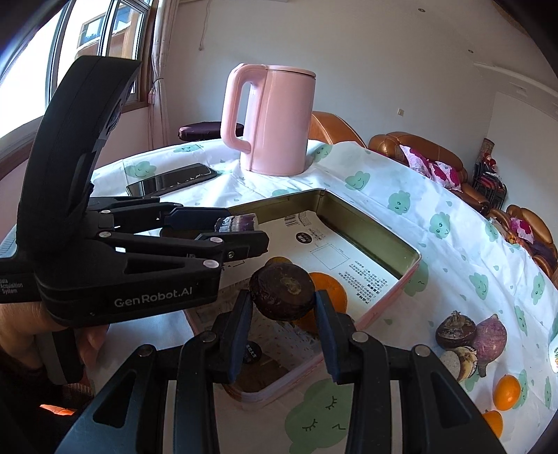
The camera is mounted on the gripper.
To bring the camera into contact with one of the pink kettle at (274, 145) or the dark fruit at (281, 289), which needs less travel?

the dark fruit

If the round orange fruit at (322, 281) gets picked up only if it is not closer to the camera than the pink kettle at (274, 145), does the round orange fruit at (322, 281) get picked up?

no

